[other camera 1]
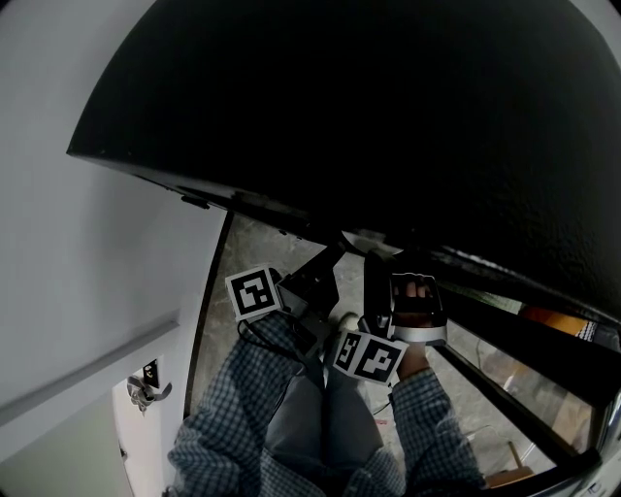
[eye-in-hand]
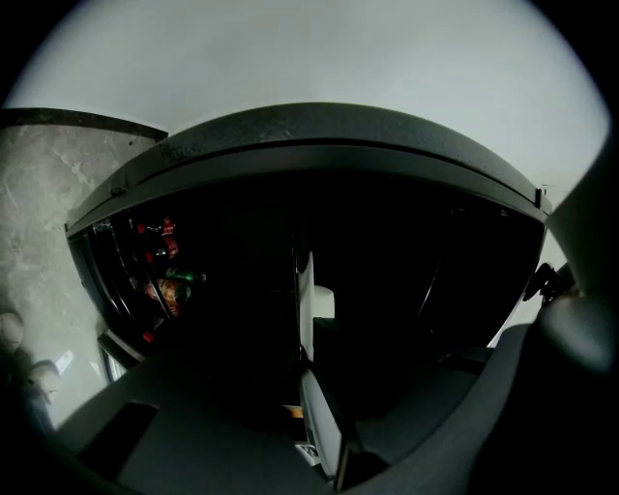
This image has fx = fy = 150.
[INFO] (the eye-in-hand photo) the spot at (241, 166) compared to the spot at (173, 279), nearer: spot at (241, 166)
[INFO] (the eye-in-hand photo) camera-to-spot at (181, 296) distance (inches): 11
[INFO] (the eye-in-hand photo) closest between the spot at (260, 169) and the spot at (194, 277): spot at (260, 169)
